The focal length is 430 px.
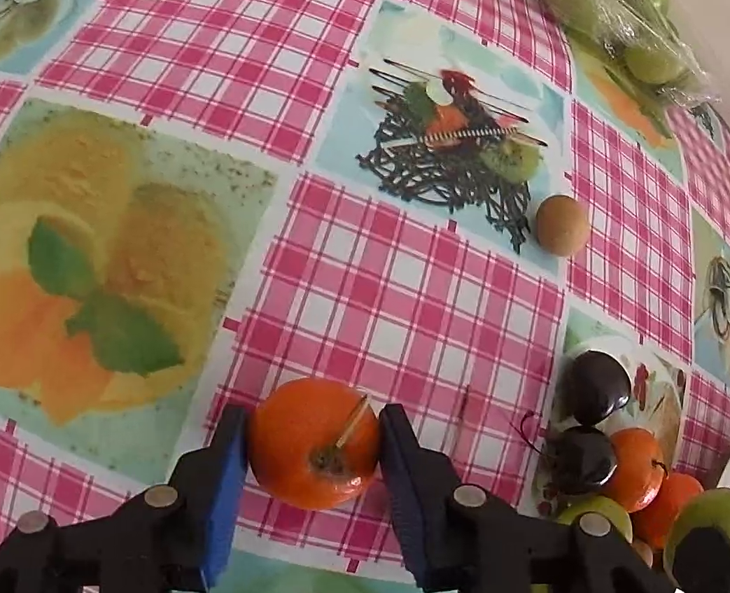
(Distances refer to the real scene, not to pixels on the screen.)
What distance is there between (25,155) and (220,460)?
13.5 cm

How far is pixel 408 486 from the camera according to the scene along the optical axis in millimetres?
88

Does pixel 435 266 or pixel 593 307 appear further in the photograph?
pixel 593 307

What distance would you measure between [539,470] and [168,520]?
0.145m

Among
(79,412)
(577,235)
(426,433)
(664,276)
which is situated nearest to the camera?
(79,412)

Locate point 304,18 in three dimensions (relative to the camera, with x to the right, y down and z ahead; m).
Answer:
(-0.024, -0.131, 0.170)

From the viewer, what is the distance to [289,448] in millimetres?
102

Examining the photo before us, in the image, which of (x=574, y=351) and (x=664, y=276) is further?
(x=664, y=276)

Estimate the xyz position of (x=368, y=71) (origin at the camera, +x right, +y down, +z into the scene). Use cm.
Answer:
(0.4, -10.0, 17.3)

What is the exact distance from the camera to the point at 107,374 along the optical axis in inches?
4.54

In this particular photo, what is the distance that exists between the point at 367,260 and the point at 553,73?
0.181 meters

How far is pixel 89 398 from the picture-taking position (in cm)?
11.2

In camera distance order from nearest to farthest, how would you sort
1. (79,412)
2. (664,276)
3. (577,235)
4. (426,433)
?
(79,412)
(426,433)
(577,235)
(664,276)

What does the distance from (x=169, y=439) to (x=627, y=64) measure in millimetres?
379

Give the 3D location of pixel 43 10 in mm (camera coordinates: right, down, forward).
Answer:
(-151, -145, 130)

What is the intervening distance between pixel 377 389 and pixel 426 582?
8.0 cm

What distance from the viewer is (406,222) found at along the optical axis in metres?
0.160

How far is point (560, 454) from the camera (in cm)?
14.9

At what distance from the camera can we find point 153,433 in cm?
11.6

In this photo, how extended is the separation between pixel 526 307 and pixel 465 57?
0.429ft

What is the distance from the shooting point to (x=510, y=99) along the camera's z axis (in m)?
0.198

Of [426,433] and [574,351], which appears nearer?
[426,433]

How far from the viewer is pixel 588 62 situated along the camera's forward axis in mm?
239
